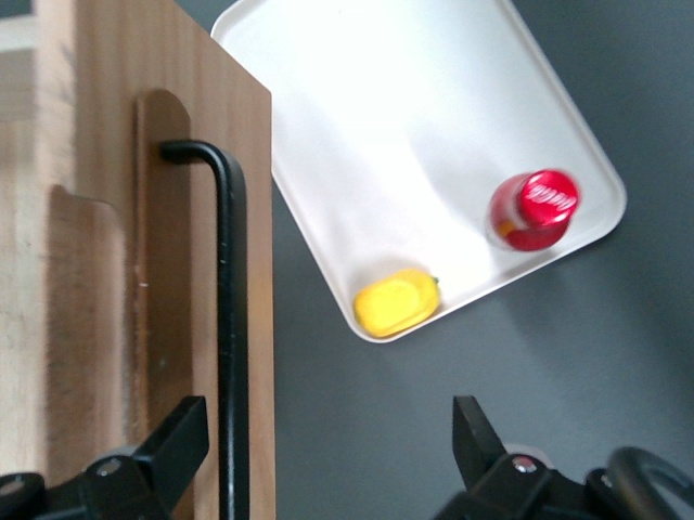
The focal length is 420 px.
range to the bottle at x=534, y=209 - 27.9 cm
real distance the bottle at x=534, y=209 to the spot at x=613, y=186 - 13.9 cm
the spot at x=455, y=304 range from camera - 39.6 cm
